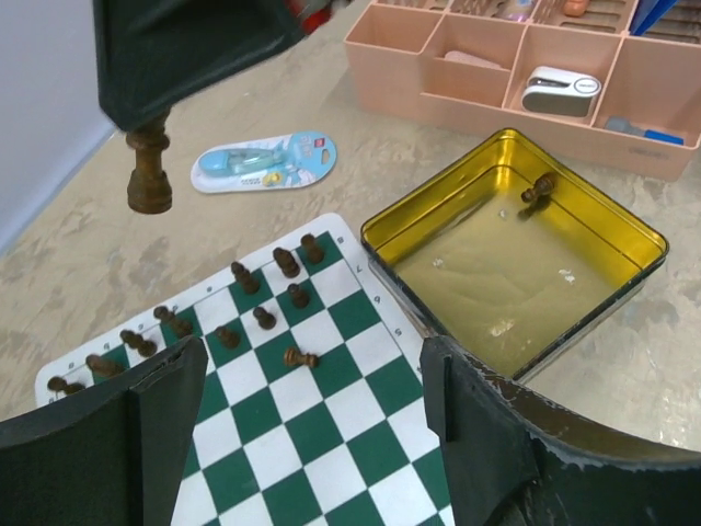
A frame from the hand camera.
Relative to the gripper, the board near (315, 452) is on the left.
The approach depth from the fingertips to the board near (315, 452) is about fifty-eight millimetres.
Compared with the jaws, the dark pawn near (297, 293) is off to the left.
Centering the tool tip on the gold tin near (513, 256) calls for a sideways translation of one hundred fifty-five millimetres to the right.
